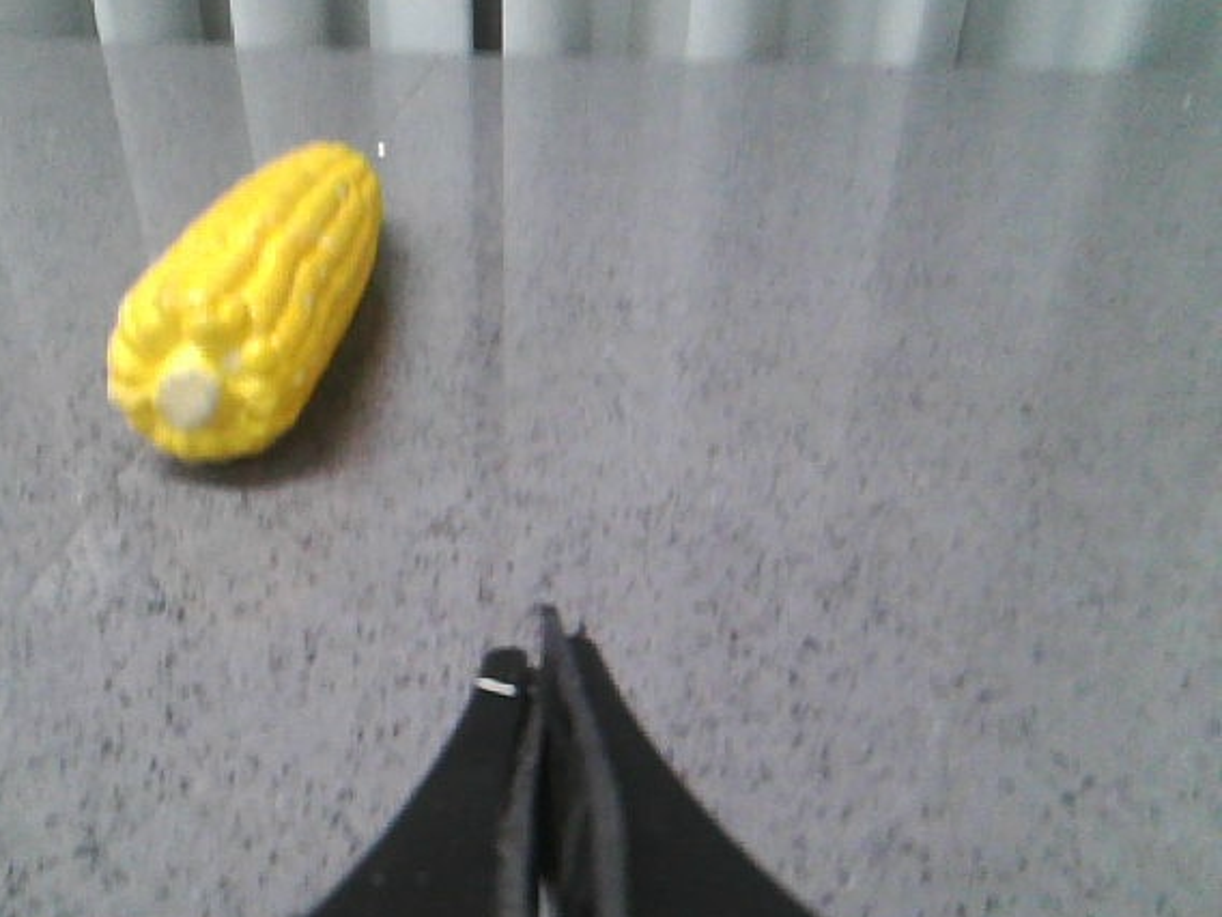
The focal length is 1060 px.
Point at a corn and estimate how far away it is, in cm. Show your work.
Location: (229, 330)
Opposite edges: (168, 250), (335, 342)
Span in the image = √((335 − 168)² + (342 − 250)²) = 191 px
Real span ≈ 4.7 cm
Depth = focal length × real span ÷ span in the image = 1060 × 4.7 ÷ 191 = 26.1 cm
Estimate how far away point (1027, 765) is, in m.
0.19
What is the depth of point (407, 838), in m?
0.08
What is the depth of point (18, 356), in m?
0.32
